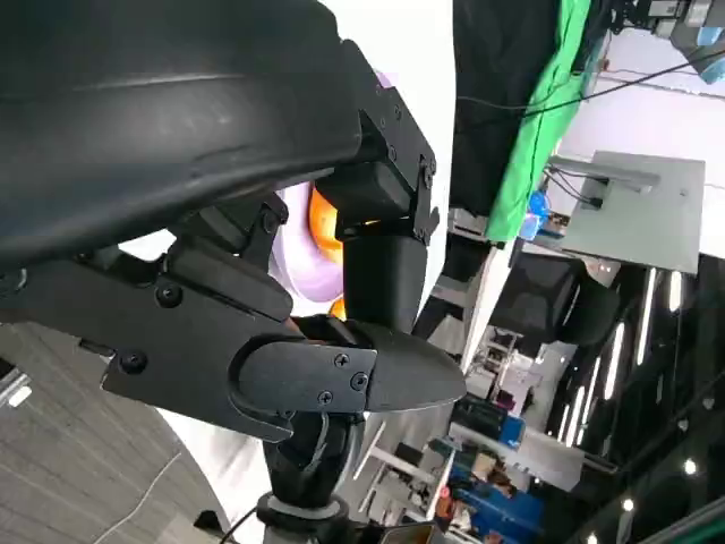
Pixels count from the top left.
Q: Is the spot at pixel (x=525, y=396) in front of the spot at pixel (x=636, y=443), as seen from the camera? Return a boolean.
A: false
Q: How far is the spot at pixel (x=684, y=314) from where the picture was taken?
A: approximately 494 centimeters
Q: Is the camera more than 60 centimeters away from the spot at pixel (x=491, y=277)? Return a boolean.
A: true
Q: Where along the depth axis is the spot at pixel (x=578, y=476), counting from the camera?
A: approximately 524 centimeters
